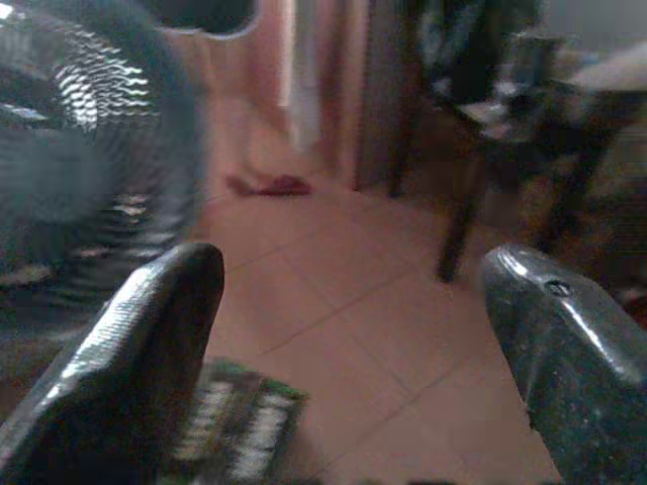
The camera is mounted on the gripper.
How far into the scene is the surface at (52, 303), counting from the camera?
11.7in
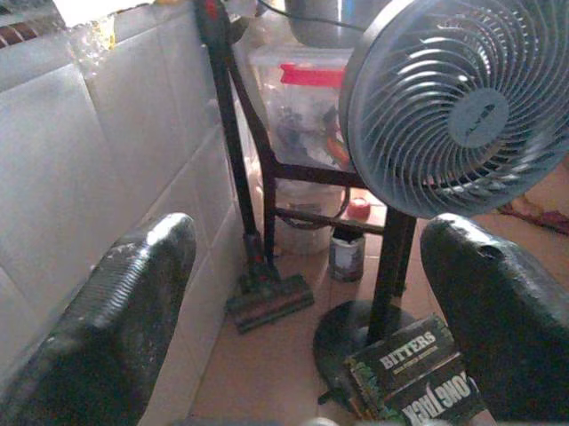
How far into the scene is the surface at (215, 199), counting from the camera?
31.1in
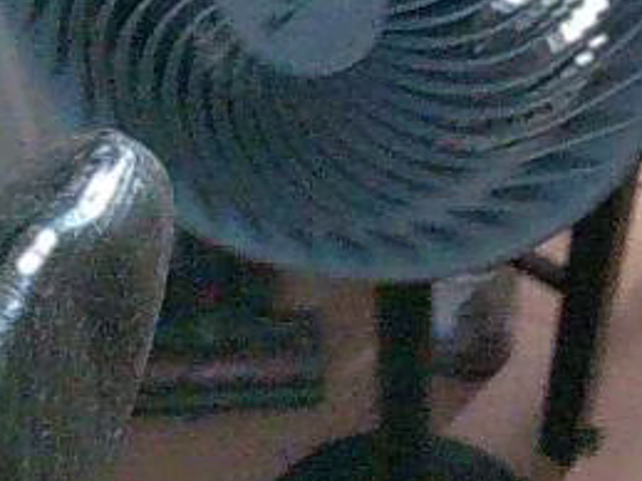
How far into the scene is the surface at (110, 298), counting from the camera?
3.4in
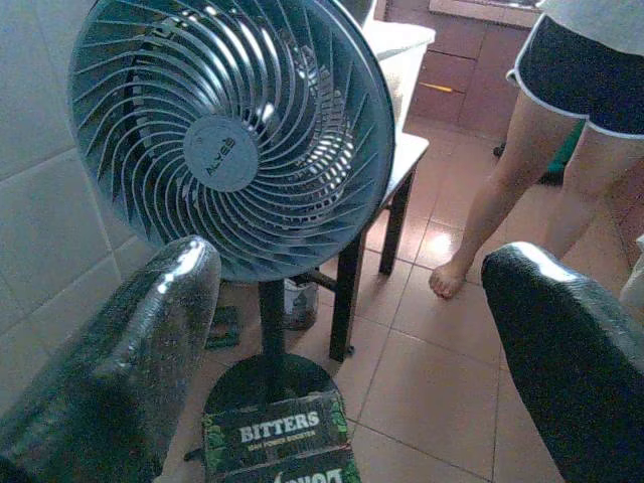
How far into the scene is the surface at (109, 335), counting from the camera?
2.4in
